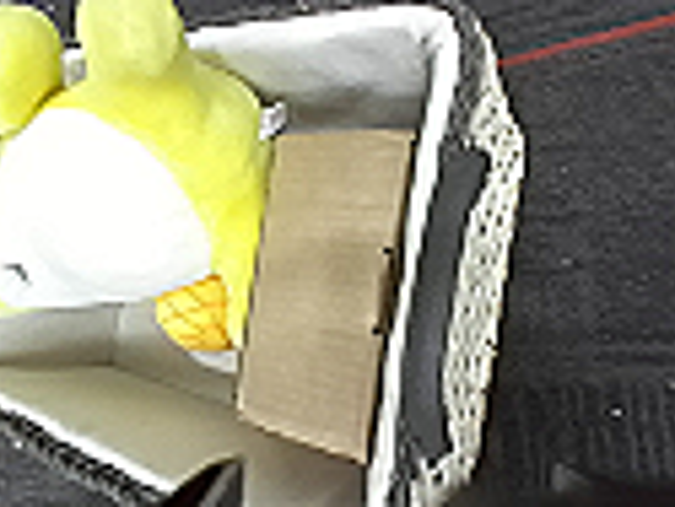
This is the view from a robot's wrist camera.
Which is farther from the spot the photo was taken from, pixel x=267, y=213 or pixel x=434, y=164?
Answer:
Pixel x=267, y=213
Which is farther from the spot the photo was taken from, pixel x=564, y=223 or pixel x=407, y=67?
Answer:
Pixel x=564, y=223
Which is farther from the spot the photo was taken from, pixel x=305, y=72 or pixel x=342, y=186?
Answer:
Pixel x=305, y=72
